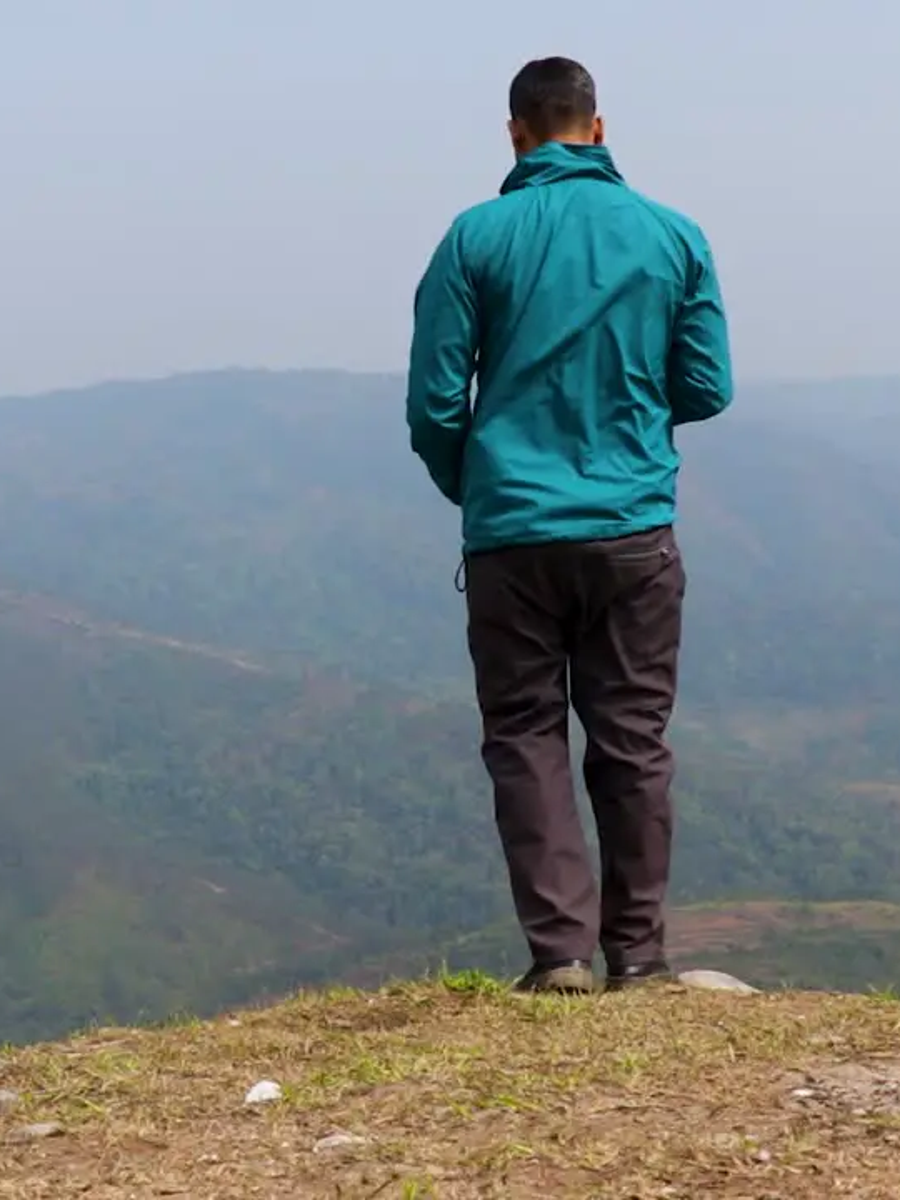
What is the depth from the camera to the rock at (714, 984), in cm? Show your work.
Edges: (677, 980), (762, 991)
True size across the view ≈ 35.2 cm
Apparent size = √((762 − 677)² + (991 − 980)²) = 86 px
Focal length ≈ 1800 px
Depth = focal length × true size ÷ apparent size = 1800 × 35.2 ÷ 86 = 736.7 cm
